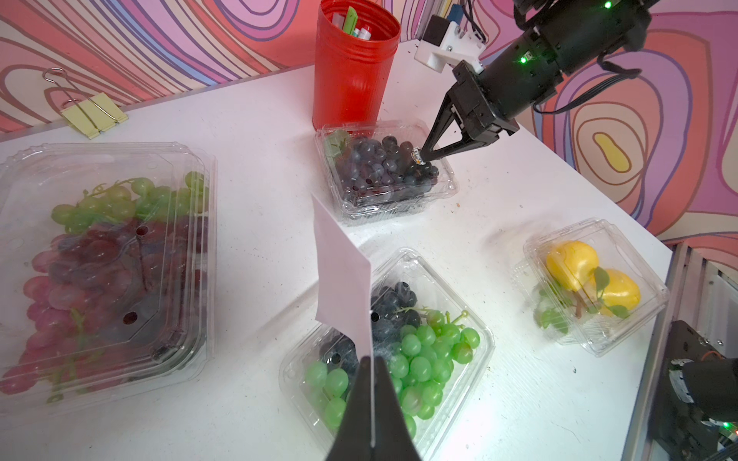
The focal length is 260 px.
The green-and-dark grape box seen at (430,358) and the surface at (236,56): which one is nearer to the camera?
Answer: The green-and-dark grape box seen at (430,358).
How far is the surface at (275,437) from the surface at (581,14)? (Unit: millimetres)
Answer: 426 mm.
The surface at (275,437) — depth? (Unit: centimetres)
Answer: 22.7 cm.
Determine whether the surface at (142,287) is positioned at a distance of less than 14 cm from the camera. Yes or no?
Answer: No.
